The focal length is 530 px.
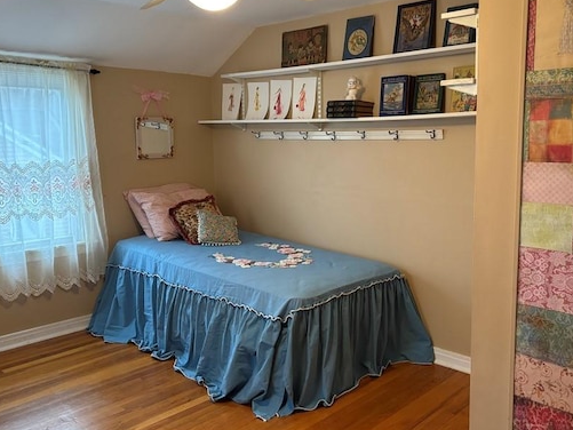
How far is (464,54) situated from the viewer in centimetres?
307

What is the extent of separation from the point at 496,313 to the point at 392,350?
1.38 m

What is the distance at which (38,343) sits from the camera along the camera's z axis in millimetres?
3858

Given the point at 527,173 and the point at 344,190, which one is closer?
the point at 527,173

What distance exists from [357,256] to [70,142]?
7.23 ft

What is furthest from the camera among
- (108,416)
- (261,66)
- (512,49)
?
(261,66)

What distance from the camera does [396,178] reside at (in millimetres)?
3505

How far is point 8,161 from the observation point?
141 inches

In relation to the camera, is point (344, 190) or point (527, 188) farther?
point (344, 190)

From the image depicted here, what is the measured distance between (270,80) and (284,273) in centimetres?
175

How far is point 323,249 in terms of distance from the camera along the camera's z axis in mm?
3914

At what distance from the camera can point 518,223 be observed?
79.6 inches

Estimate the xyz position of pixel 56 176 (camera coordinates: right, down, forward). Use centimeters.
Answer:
(-161, -27, 380)

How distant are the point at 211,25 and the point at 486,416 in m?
3.28

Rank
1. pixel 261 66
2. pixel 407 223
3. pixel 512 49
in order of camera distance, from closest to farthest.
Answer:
1. pixel 512 49
2. pixel 407 223
3. pixel 261 66

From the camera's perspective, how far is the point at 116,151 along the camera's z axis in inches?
165

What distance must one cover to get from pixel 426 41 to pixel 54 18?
234 centimetres

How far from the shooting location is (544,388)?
203cm

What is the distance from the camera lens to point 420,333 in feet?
11.3

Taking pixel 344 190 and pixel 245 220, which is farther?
pixel 245 220

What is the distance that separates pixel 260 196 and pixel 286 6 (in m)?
1.56

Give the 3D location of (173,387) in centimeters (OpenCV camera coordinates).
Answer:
(-66, 101, 318)

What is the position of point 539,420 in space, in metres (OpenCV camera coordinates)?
(0.98, 0.80, 2.06)
